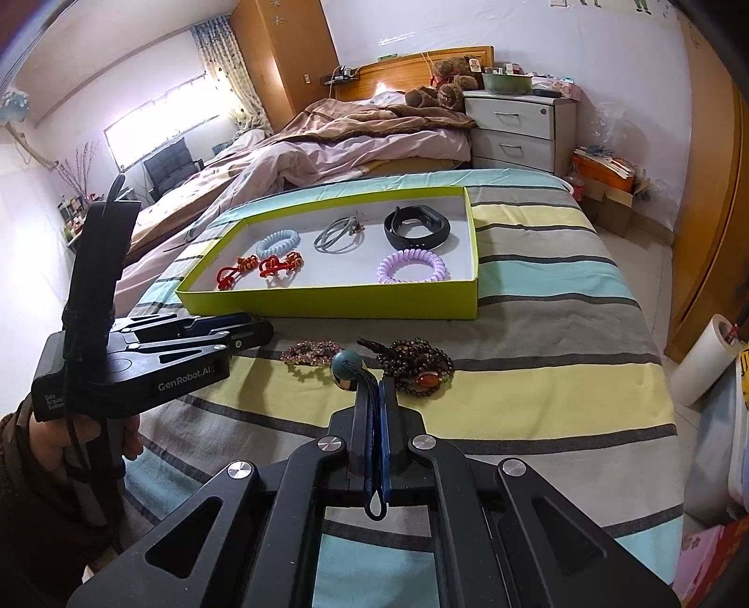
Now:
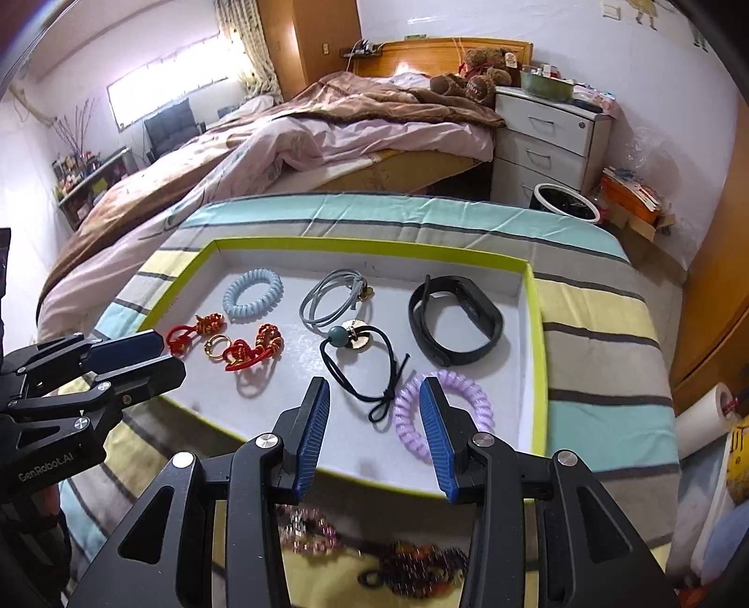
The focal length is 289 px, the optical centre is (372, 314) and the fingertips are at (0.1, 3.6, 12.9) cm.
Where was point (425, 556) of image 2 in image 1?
[413, 348]
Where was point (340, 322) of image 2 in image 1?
[343, 244]
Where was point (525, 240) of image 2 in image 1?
[473, 187]
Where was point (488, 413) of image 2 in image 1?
[443, 267]
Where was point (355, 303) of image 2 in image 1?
[351, 232]
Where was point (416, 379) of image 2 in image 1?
[389, 256]
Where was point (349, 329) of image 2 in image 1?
[349, 246]
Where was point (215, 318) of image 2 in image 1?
[252, 258]
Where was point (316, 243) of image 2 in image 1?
[319, 204]
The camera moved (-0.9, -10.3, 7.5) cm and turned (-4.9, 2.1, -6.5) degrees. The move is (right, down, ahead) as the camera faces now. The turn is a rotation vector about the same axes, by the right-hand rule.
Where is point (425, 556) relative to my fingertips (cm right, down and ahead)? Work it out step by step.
Same point in image 1: (413, 348)
Lens distortion: too large to triangulate
Estimated depth: about 9.4 cm
Right of the camera: about 2.4 cm
Down from the camera: about 11.0 cm
From the fingertips = (right, down, depth) - fingertips = (2.4, 11.0, 9.4) - (0.1, 3.6, 12.9) = (2.3, 7.4, -3.5) cm
Between the fingers? no
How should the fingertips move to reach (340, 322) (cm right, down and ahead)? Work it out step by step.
Same point in image 1: (343, 244)
Lens distortion: small
With the camera's turn undone = (343, 244) rotated by (4.9, -2.1, 6.5) degrees = (341, 213)
Parallax in y = 213 - 322 = -109 px
Pixels from centre = 213 - 314 = -101 px
Depth = (focal length * move down - pixels from centre * move ahead) / parallax = (289 * (-10.3) - (-101) * 7.5) / (-109) = (-2976.7 - (-757.5)) / (-109) = -2219.2 / (-109) = 20.4 cm
Right of the camera = (x - centre x) * depth / focal length = (340 - 372) * 20.4 / 289 = -2.3 cm
Down from the camera = (y - centre y) * depth / focal length = (322 - 314) * 20.4 / 289 = 0.6 cm
From the fingertips = (right, down, depth) - fingertips = (-2.3, 0.6, 20.4) - (0.1, 3.6, 12.9) = (-2.4, -3.0, 7.5) cm
Between the fingers? no
